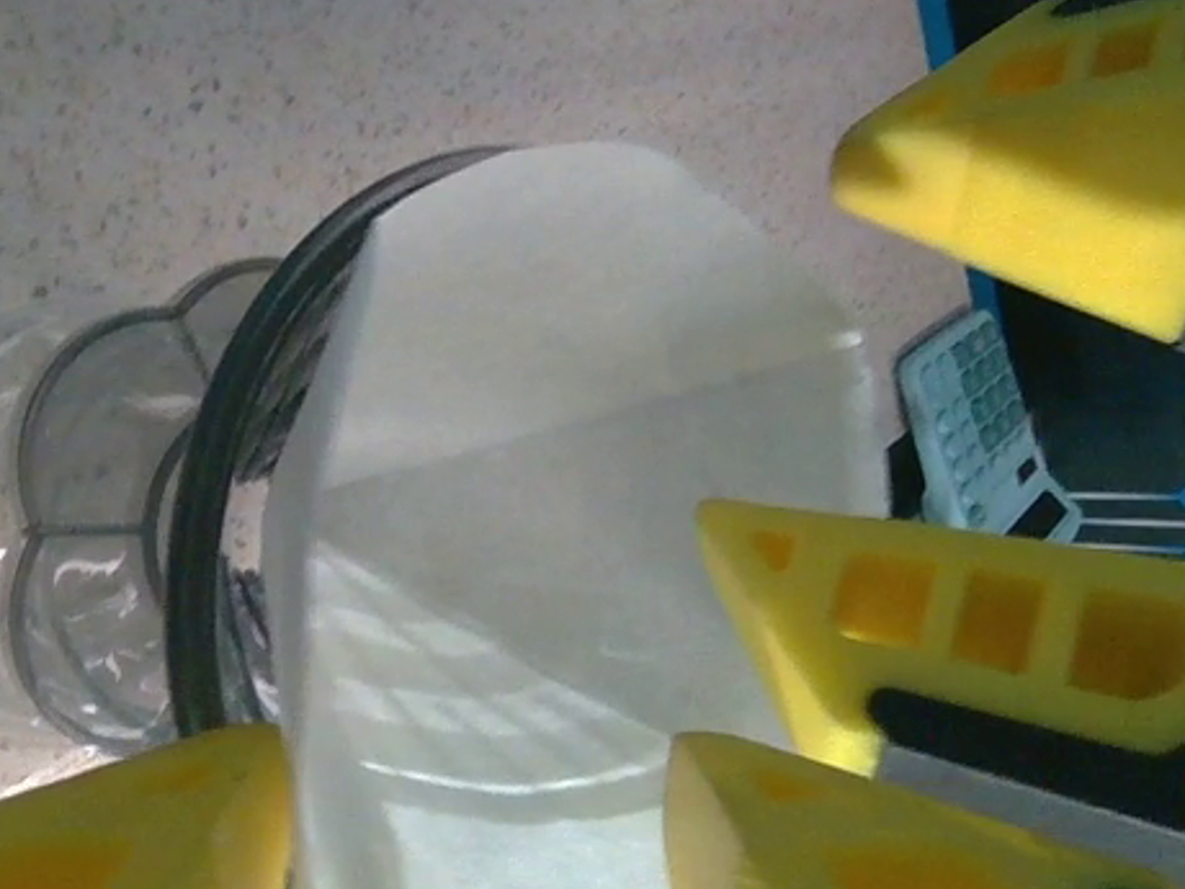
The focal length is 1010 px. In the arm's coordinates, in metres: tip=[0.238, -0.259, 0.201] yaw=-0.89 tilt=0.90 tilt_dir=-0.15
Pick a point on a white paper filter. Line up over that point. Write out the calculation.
White paper filter: at (573, 351)
Where the gripper would land: (96, 661)
Error right in the image: about 0.047 m
Error up in the image: about 0.049 m
Image right, in the arm's axes = (cos(yaw), sin(yaw)) = (cos(-0.89), sin(-0.89)) = (0.629, -0.777)
Image up, in the arm's axes = (-sin(yaw), cos(yaw)) = (0.777, 0.629)
Move = error right * image right + error up * image up = 0.047 * (0.629, -0.777) + 0.049 * (0.777, 0.629) = (0.068, -0.006) m
Goal = tip + move = (0.238, -0.259) + (0.068, -0.006) = (0.306, -0.265) m
Length of the move = sqrt(0.068^2 + (-0.006)^2) = 0.068 m
Lined up before the move (within 0.02 m)? 0.068 >= 0.02, so no
